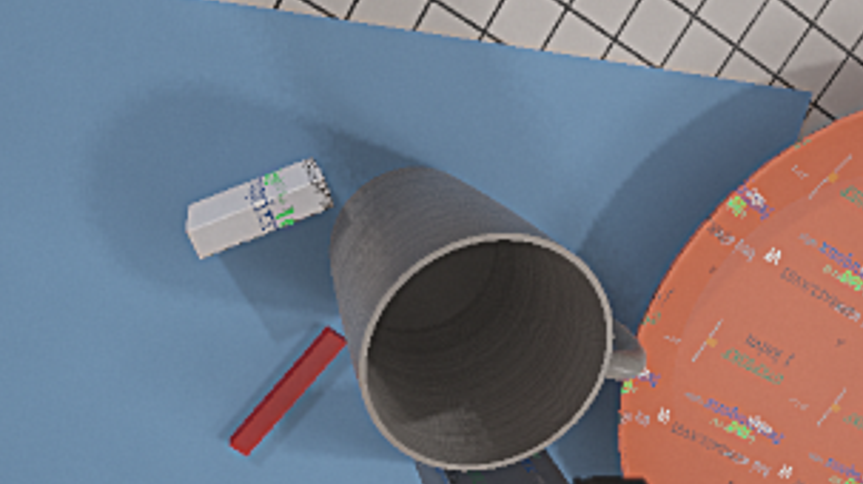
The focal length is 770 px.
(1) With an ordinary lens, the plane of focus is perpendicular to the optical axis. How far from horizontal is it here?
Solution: 24 deg
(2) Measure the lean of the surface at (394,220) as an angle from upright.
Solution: 3 deg
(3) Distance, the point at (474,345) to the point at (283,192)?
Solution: 9.7 cm
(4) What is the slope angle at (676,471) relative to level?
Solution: 25 deg
